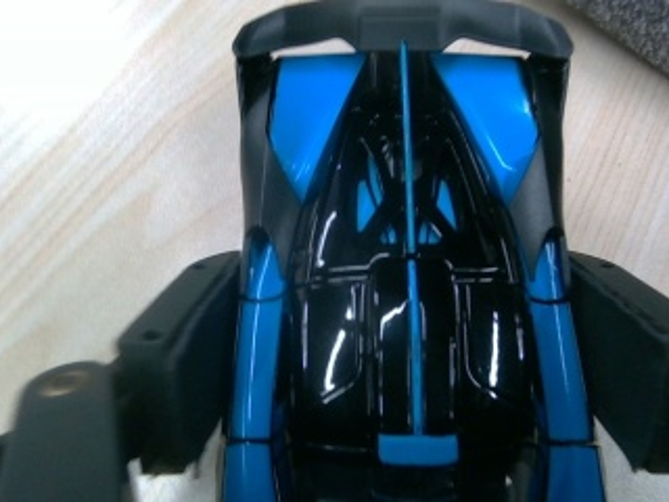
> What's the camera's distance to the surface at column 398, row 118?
8.1 centimetres
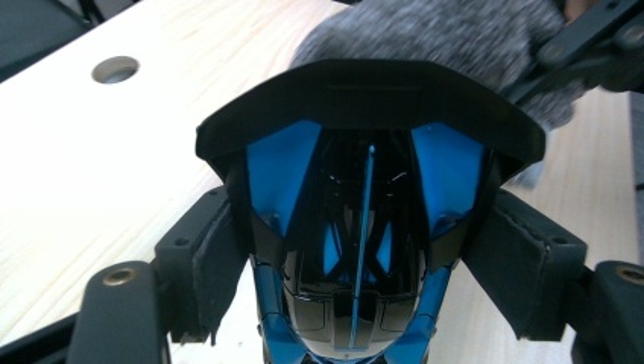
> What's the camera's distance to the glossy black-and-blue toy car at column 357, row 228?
7.7 centimetres
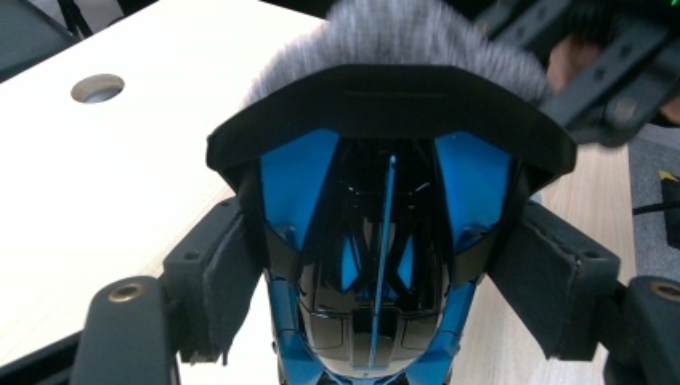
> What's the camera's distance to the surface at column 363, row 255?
7.7 centimetres
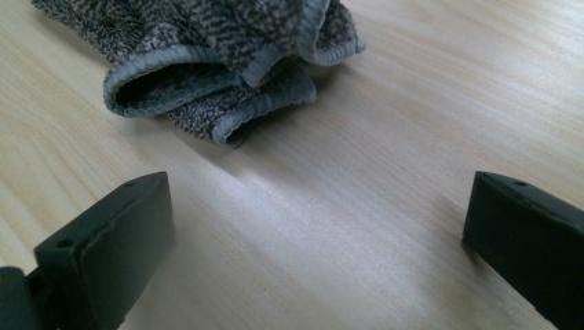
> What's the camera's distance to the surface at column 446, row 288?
9.0 centimetres
